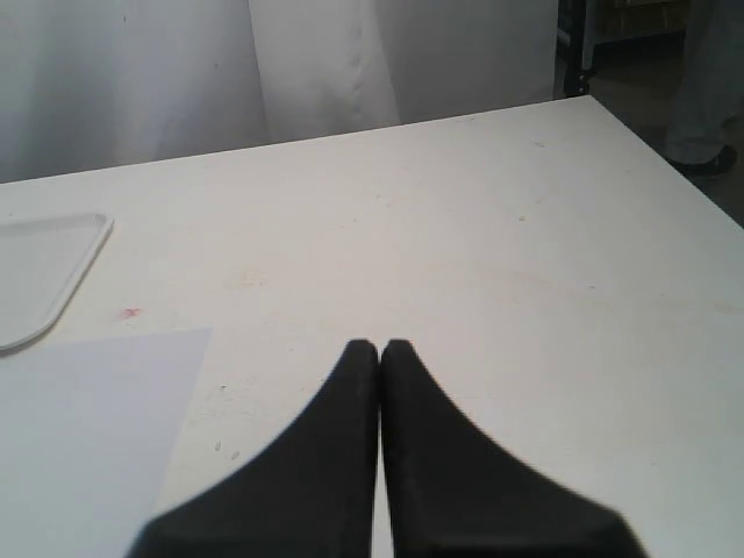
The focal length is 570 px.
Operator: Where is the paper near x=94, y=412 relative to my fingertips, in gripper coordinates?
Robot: It's 0.170 m to the left, 0.142 m down and 0.202 m forward.
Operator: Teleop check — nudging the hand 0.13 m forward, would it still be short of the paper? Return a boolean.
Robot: True
